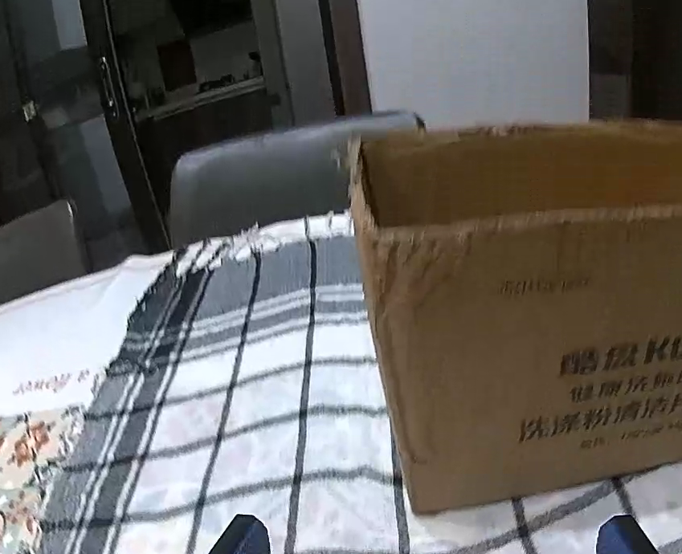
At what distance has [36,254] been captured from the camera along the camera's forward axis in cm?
69.6

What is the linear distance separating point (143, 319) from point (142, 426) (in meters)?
0.17

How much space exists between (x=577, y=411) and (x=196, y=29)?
3.83 m

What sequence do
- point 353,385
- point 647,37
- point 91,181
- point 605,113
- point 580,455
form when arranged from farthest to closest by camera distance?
point 605,113 > point 647,37 > point 91,181 > point 353,385 > point 580,455

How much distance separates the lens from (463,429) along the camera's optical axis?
0.611ft

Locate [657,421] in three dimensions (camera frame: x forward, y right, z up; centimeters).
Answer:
(18.7, 14.5, -6.2)

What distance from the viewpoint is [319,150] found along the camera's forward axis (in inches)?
25.64

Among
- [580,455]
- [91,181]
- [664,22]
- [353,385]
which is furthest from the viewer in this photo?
[664,22]

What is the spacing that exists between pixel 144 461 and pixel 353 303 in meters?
0.21

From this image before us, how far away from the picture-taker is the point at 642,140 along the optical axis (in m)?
0.26

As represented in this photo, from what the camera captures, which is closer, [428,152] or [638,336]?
[638,336]

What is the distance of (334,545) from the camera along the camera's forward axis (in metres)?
0.22

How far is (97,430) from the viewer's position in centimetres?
34.3

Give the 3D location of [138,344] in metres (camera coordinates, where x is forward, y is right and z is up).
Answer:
(0.442, -0.195, -0.055)

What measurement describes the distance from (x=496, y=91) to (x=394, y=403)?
48.59 inches

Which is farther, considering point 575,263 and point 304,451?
point 304,451

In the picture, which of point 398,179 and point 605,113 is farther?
point 605,113

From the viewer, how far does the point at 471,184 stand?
28.3cm

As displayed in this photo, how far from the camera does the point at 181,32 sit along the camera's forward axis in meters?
3.26

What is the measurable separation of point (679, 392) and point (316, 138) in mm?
562

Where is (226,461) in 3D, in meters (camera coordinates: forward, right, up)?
(0.286, -0.074, -0.110)

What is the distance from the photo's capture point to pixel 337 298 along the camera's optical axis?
43.0cm

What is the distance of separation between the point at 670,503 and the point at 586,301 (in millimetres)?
133
